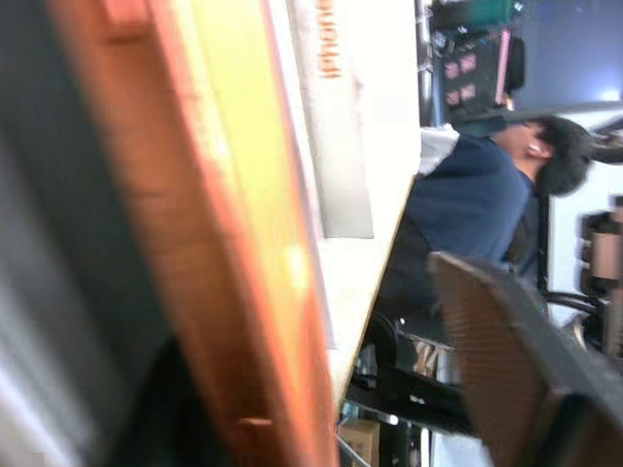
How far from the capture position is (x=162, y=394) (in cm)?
6.5

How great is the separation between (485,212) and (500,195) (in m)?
0.05

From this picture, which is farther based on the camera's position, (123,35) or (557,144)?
(557,144)

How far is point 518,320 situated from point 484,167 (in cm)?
93.8

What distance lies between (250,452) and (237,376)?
0.01 metres

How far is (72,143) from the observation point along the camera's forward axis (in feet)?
0.21

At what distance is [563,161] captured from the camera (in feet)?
3.10

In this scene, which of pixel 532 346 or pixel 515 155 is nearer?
pixel 532 346

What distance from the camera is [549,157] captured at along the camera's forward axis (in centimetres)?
95.1

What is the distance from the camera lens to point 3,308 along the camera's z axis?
60 millimetres

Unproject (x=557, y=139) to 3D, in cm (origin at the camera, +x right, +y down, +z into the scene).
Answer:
(57.7, -22.1, 95.2)

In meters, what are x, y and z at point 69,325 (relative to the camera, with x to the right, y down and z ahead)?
(-0.041, 0.015, 0.067)

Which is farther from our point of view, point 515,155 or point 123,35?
point 515,155

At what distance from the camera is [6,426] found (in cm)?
6.1

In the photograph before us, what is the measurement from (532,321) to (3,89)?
0.09 meters

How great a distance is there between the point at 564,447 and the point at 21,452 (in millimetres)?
85

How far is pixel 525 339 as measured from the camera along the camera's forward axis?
0.07 metres

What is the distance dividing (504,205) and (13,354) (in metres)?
0.99

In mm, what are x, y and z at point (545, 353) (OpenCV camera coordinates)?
(37, 19, 64)

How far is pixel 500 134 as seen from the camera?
0.99 meters

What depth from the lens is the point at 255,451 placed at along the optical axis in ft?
0.20
